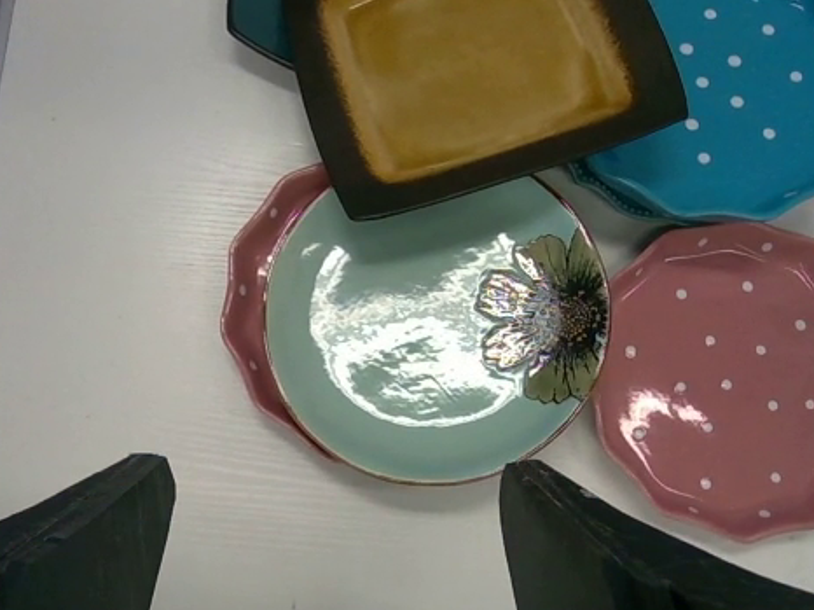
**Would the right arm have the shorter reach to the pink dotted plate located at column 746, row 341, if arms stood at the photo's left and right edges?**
Yes.

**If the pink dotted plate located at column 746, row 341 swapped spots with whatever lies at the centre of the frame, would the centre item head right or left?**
Right.

